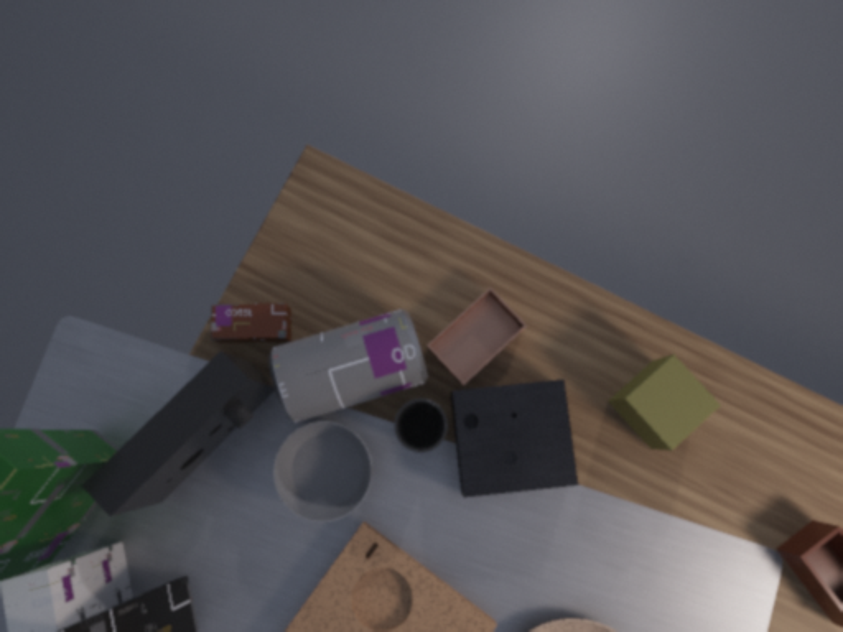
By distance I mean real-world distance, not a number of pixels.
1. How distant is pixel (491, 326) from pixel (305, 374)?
7 inches
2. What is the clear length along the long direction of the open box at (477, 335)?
3 inches
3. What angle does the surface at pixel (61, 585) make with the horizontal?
90°
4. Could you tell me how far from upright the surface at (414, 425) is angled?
90°
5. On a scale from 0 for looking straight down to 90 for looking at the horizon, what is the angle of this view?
9°
